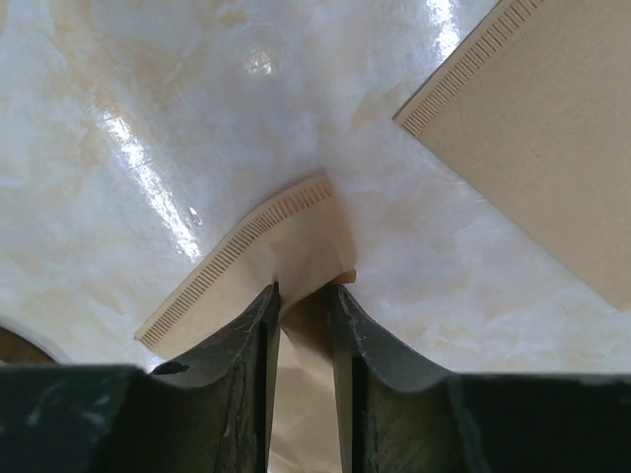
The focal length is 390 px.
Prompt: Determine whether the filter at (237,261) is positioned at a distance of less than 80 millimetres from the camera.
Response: no

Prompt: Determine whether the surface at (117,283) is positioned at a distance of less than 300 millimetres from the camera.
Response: yes

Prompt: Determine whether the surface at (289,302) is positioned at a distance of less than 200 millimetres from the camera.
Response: yes

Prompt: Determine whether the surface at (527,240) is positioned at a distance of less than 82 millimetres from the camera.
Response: no

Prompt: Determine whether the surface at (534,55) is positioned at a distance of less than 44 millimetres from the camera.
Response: no

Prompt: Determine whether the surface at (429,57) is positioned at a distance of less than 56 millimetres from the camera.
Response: no

